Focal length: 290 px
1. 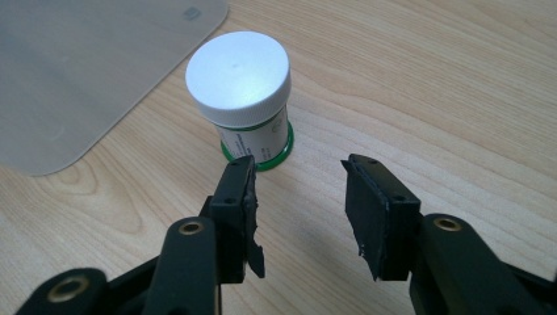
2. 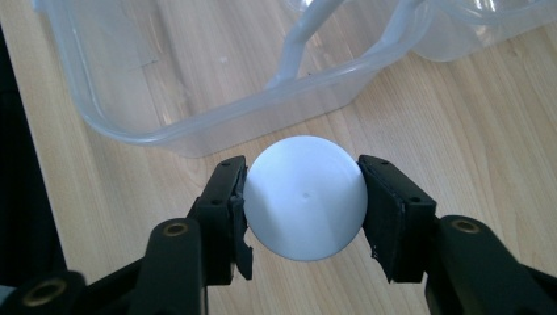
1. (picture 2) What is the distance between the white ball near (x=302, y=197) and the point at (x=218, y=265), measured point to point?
3.1 cm.
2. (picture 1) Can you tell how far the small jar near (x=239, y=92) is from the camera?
10.3 cm.
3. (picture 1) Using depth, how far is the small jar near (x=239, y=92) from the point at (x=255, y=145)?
3.1 cm.
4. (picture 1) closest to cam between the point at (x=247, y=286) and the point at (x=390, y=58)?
The point at (x=247, y=286).
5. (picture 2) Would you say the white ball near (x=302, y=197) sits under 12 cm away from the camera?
Yes.
